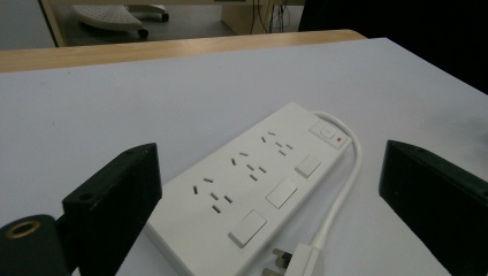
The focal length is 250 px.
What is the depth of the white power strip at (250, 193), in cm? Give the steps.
Actual size ≈ 8.5 cm
Edge pixels: (207, 156), (284, 222)
Size in the image = √((284 − 207)² + (222 − 156)²) = 101 px
Distance from the camera = focal length × actual size / size in the image = 250 × 8.5 / 101 = 21.0 cm
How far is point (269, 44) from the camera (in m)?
0.508
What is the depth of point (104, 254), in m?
0.064
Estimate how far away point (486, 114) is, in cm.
42.8
